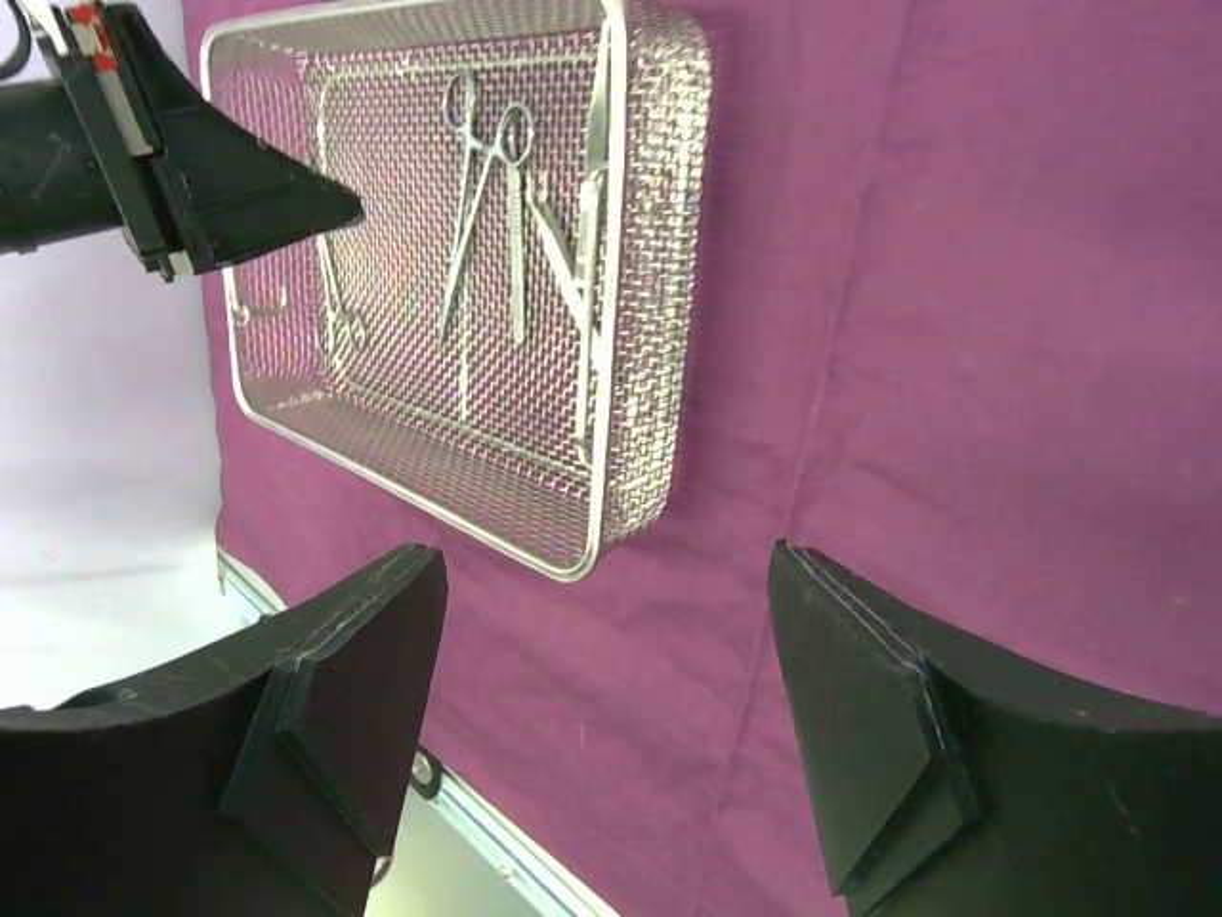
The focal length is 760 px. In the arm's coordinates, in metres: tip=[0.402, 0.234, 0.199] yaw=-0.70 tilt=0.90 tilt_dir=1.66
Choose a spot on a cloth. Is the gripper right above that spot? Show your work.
Cloth: pixel (957, 373)
Going straight down, the gripper lands at: (929, 402)
Gap right in the image ≈ 0.009 m
Gap up in the image ≈ 0.013 m
Image right, in the arm's axes = (cos(yaw), sin(yaw)) = (cos(-0.70), sin(-0.70)) = (0.765, -0.644)
Image up, in the arm's axes = (-sin(yaw), cos(yaw)) = (0.644, 0.765)
Move = gap right * image right + gap up * image up = 0.009 * (0.765, -0.644) + 0.013 * (0.644, 0.765) = (0.015, 0.004) m
Target = tip + move = (0.402, 0.234) + (0.015, 0.004) = (0.417, 0.238) m
Length of the move = sqrt(0.015^2 + 0.004^2) = 0.016 m
Lined up (within 0.02 m)? 0.016 < 0.02, so yes
